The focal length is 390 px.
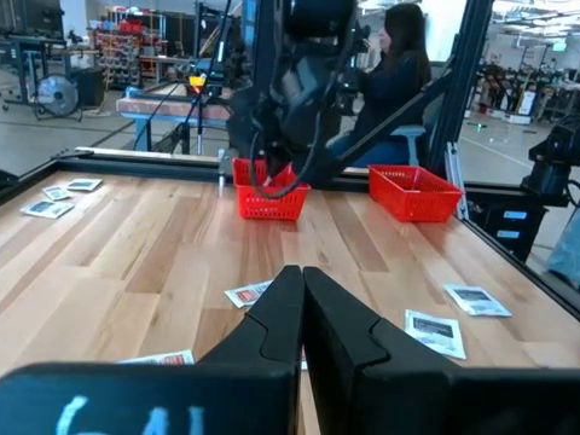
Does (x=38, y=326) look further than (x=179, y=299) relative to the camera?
No

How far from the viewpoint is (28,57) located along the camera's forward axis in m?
3.835

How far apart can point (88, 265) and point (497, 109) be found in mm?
3991

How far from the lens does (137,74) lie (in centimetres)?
398.7

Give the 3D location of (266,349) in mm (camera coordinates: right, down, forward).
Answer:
(-4, 21, 60)

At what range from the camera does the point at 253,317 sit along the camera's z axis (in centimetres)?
7.3

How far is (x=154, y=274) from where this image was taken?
1.432ft

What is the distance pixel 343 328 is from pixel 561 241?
2847 mm

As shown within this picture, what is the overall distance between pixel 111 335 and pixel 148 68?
13.690 feet

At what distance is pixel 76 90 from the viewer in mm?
3833

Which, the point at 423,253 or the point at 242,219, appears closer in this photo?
the point at 423,253

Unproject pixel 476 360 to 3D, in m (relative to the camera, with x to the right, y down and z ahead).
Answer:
(0.168, 0.130, 0.358)

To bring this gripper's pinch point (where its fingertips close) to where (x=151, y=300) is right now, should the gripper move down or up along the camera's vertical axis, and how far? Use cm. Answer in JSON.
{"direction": "down", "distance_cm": 6.5}

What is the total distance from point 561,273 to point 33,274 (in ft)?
9.196

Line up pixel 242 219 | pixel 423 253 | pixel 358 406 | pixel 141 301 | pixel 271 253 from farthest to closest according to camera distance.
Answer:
pixel 242 219 > pixel 423 253 > pixel 271 253 > pixel 141 301 > pixel 358 406

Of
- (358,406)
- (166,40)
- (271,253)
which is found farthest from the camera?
(166,40)

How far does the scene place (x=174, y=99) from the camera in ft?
5.844

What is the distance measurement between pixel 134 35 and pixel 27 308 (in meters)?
4.170

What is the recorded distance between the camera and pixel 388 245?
0.569 m

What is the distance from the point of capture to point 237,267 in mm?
470

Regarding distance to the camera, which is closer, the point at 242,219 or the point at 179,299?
the point at 179,299

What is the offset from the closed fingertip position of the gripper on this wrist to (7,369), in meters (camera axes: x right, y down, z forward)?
(-0.226, 0.099, 0.182)

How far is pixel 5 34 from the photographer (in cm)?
379.6

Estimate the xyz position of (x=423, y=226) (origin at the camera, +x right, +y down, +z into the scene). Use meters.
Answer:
(0.216, 0.015, 0.645)

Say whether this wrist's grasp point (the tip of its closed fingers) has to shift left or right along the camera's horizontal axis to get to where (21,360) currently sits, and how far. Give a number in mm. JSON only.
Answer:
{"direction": "left", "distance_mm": 221}

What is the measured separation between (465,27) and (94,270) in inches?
28.39

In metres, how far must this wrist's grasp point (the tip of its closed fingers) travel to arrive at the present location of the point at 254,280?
0.345
